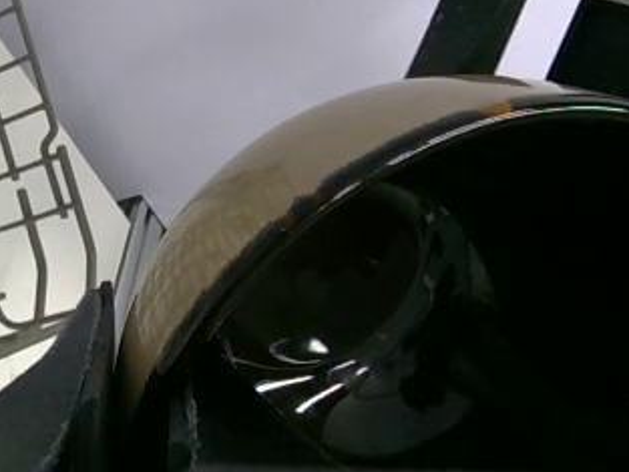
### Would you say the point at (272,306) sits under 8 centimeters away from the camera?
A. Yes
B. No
B.

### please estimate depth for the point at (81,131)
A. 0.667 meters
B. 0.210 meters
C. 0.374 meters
A.

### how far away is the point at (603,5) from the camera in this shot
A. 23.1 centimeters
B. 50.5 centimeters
A.

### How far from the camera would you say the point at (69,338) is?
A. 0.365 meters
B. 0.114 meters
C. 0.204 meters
B.

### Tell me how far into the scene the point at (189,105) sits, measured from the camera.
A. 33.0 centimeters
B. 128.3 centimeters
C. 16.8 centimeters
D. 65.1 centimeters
D.

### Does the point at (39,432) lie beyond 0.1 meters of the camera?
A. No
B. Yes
A.

